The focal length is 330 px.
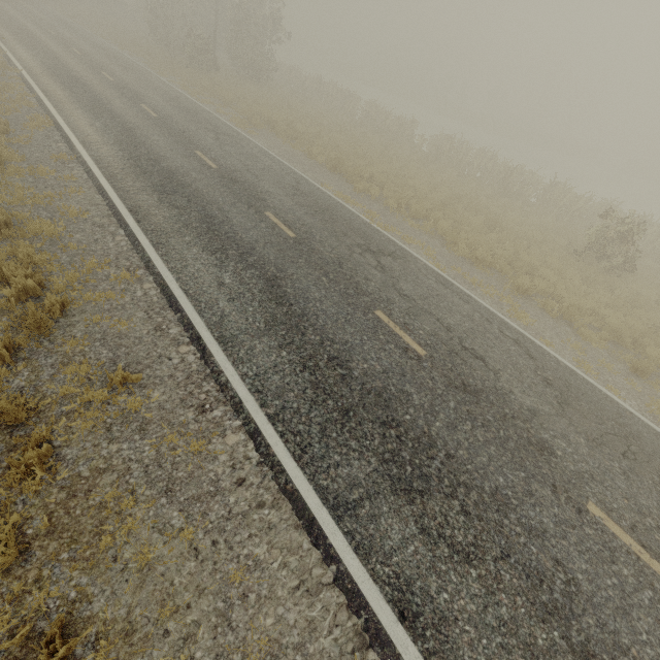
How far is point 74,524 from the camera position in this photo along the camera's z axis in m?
3.72

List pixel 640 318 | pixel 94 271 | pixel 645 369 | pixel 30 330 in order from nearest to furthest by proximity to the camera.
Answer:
pixel 30 330, pixel 94 271, pixel 645 369, pixel 640 318

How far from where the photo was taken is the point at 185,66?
1047 inches

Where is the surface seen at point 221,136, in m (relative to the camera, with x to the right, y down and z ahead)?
(-4.84, -8.60, 14.68)

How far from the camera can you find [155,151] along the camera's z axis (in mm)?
11586

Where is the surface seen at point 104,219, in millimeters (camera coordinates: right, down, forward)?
(-5612, -2761, 8219)

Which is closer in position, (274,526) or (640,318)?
(274,526)

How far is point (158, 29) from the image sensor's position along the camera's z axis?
27.9 metres

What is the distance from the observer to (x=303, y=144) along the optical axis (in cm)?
1770

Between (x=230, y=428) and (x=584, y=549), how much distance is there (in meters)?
5.31

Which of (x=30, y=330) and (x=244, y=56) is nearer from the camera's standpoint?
(x=30, y=330)

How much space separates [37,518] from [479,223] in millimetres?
15396

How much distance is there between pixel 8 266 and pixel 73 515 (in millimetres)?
4711

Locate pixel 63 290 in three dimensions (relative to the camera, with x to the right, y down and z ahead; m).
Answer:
(-4.98, -0.74, 6.17)

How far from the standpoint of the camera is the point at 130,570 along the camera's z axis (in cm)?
354

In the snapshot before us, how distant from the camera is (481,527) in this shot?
4527mm

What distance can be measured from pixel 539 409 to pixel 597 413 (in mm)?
1552

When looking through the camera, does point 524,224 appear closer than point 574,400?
No

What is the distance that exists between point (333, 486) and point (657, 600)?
4.48 meters

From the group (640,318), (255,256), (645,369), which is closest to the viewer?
(255,256)
